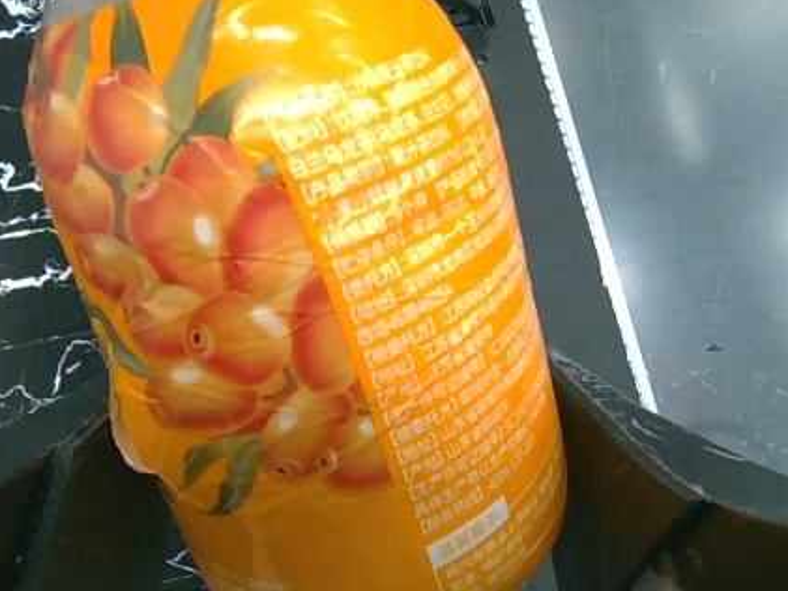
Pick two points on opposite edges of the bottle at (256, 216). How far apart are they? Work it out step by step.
Physical span ≈ 5.4 cm
Edge pixels: (73, 270), (501, 145)
Apparent span = √((501 − 73)² + (270 − 145)²) = 446 px
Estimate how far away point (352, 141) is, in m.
0.074
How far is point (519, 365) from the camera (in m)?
0.095
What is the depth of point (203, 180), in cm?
7.2
